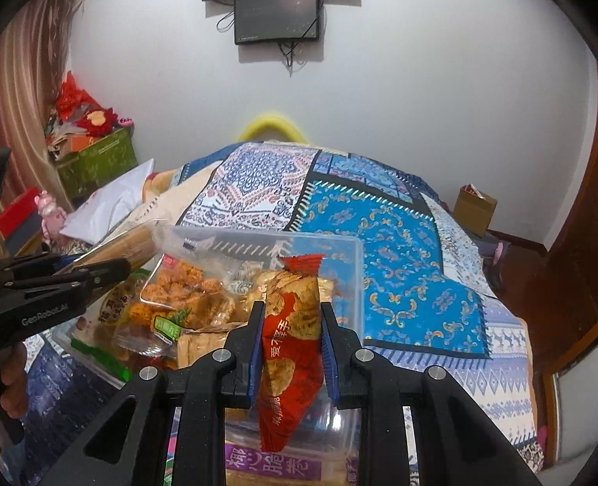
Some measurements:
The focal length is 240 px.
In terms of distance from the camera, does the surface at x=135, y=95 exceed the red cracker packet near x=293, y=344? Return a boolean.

True

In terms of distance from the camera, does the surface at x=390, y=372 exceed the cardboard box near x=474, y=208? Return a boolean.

False

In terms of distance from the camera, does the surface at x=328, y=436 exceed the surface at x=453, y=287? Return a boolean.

False

